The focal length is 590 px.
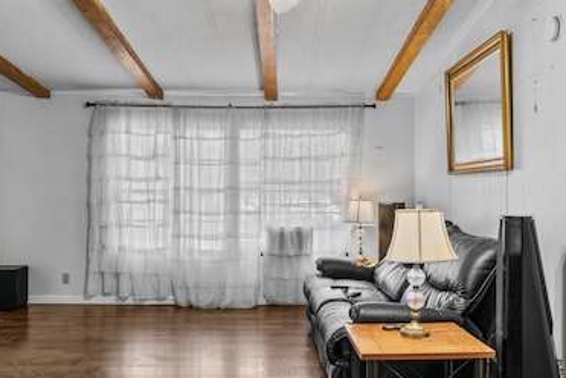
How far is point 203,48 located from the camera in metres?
5.15

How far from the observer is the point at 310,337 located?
4.87 meters

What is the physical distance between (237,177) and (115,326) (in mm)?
2059

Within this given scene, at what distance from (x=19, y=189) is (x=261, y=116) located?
2857mm

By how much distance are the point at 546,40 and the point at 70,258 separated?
5.41 meters

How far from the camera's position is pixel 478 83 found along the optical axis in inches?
168

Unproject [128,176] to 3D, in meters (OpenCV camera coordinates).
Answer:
(-1.71, -0.15, 6.55)

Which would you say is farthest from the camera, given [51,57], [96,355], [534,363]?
[51,57]

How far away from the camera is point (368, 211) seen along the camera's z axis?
6.05 meters

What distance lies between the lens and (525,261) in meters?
2.73

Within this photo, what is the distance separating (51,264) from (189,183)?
183 cm

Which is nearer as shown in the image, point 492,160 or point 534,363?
point 534,363

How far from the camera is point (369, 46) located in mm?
5117

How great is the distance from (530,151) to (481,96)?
89 centimetres

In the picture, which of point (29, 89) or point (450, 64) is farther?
point (29, 89)

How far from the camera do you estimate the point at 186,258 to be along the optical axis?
6.52 meters

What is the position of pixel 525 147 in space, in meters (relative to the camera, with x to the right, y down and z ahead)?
(1.44, -0.25, 3.48)

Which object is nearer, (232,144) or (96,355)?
(96,355)

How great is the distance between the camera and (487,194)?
4222mm

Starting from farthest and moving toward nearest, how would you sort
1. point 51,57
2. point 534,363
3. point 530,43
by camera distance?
point 51,57, point 530,43, point 534,363

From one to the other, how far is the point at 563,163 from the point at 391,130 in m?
3.79

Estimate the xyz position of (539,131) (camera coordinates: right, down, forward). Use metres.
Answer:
(1.44, -0.32, 3.29)

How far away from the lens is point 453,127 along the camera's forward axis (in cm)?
492
